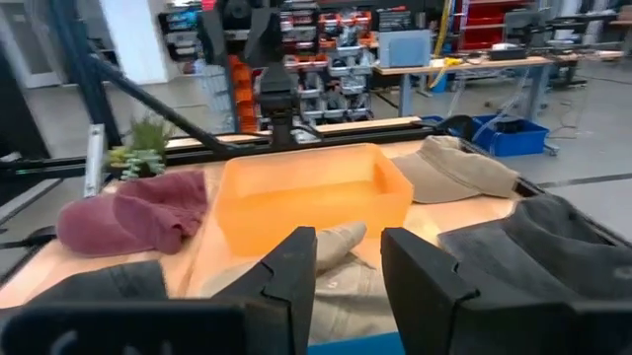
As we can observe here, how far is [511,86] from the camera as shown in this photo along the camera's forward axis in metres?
4.235

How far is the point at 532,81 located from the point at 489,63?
0.825 meters

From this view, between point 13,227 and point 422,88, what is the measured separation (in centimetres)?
428.4

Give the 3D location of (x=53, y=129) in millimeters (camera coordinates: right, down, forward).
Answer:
(-2865, -548, 3439)

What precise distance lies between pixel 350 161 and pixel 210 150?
1.083 feet

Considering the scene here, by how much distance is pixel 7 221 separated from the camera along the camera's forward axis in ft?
7.398

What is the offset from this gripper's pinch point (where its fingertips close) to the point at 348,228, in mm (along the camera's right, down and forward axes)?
(24, 37, 262)

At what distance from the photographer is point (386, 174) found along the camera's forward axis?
493 mm

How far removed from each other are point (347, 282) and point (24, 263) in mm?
438

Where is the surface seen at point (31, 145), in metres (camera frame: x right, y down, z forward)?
(-2.248, -0.272, 2.486)

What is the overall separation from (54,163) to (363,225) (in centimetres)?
72.7

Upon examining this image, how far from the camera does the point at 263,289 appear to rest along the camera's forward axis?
0.062 meters

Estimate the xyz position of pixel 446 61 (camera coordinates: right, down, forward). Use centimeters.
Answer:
(93.6, -86.1, 231.1)

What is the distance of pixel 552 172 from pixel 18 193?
13.507 feet

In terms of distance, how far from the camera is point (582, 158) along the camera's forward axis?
2.504m

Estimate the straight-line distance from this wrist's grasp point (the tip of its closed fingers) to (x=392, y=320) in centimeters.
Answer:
21.5

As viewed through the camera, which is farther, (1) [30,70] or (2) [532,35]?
(1) [30,70]

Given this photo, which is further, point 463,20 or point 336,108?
point 463,20

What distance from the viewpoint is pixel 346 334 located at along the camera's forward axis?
0.266 meters

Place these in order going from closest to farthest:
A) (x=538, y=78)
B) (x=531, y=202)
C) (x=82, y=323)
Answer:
(x=82, y=323), (x=531, y=202), (x=538, y=78)

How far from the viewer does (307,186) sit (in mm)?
570

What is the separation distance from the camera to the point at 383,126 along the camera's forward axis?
793 millimetres

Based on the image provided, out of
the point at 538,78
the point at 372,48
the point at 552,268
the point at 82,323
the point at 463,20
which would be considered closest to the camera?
the point at 82,323

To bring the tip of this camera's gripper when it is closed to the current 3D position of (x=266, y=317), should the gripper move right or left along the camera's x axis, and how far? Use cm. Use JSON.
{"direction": "left", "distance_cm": 1.7}

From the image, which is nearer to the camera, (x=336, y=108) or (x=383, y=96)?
(x=336, y=108)

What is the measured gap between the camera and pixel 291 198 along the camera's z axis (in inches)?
21.44

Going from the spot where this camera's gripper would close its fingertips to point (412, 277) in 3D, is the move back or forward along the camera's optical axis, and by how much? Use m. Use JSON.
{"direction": "back", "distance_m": 0.030}
